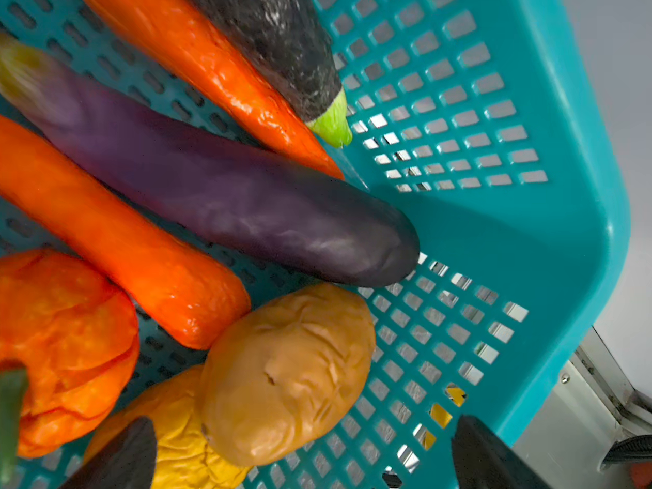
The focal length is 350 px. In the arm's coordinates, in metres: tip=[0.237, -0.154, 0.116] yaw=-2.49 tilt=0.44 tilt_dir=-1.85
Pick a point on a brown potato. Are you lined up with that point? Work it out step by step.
Brown potato: pixel (286, 374)
Spot straight below the gripper: (275, 387)
Gap right in the picture: about 0.005 m
Gap up in the picture: about 0.002 m
Picture right, in the arm's axes = (cos(yaw), sin(yaw)) = (cos(-2.49), sin(-2.49)) = (-0.795, -0.606)
Picture up, in the arm's axes = (-sin(yaw), cos(yaw)) = (0.606, -0.795)
Move = gap right * picture right + gap up * picture up = 0.005 * (-0.795, -0.606) + 0.002 * (0.606, -0.795) = (-0.003, -0.005) m
Target = tip + move = (0.237, -0.154) + (-0.003, -0.005) = (0.234, -0.159) m
Length of the move = sqrt((-0.003)^2 + (-0.005)^2) = 0.006 m
Lined up (within 0.02 m)? 0.006 < 0.02, so yes
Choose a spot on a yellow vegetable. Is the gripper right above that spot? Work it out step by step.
Yellow vegetable: pixel (179, 465)
Spot straight below the gripper: (275, 387)
Gap right in the picture: about -0.032 m
Gap up in the picture: about -0.047 m
Picture right, in the arm's axes = (cos(yaw), sin(yaw)) = (cos(-2.49), sin(-2.49)) = (-0.795, -0.606)
Picture up, in the arm's axes = (-sin(yaw), cos(yaw)) = (0.606, -0.795)
Move = gap right * picture right + gap up * picture up = -0.032 * (-0.795, -0.606) + (-0.047) * (0.606, -0.795) = (-0.003, 0.057) m
Target = tip + move = (0.237, -0.154) + (-0.003, 0.057) = (0.234, -0.097) m
Length of the move = sqrt((-0.003)^2 + 0.057^2) = 0.057 m
Lined up (within 0.02 m)? 0.057 >= 0.02, so no
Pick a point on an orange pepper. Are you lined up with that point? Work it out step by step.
Orange pepper: pixel (28, 336)
Spot straight below the gripper: (275, 387)
Gap right in the picture: about -0.072 m
Gap up in the picture: about 0.019 m
Picture right, in the arm's axes = (cos(yaw), sin(yaw)) = (cos(-2.49), sin(-2.49)) = (-0.795, -0.606)
Picture up, in the arm's axes = (-sin(yaw), cos(yaw)) = (0.606, -0.795)
Move = gap right * picture right + gap up * picture up = -0.072 * (-0.795, -0.606) + 0.019 * (0.606, -0.795) = (0.069, 0.029) m
Target = tip + move = (0.237, -0.154) + (0.069, 0.029) = (0.306, -0.125) m
Length of the move = sqrt(0.069^2 + 0.029^2) = 0.075 m
Lined up (within 0.02 m)? 0.075 >= 0.02, so no
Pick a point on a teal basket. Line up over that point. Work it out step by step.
Teal basket: pixel (555, 209)
Spot straight below the gripper: (275, 387)
Gap right in the picture: about 0.117 m
Gap up in the picture: about 0.051 m
Picture right, in the arm's axes = (cos(yaw), sin(yaw)) = (cos(-2.49), sin(-2.49)) = (-0.795, -0.606)
Picture up, in the arm's axes = (-sin(yaw), cos(yaw)) = (0.606, -0.795)
Move = gap right * picture right + gap up * picture up = 0.117 * (-0.795, -0.606) + 0.051 * (0.606, -0.795) = (-0.062, -0.111) m
Target = tip + move = (0.237, -0.154) + (-0.062, -0.111) = (0.175, -0.265) m
Length of the move = sqrt((-0.062)^2 + (-0.111)^2) = 0.127 m
Already lined up (within 0.02 m)? 0.127 >= 0.02, so no
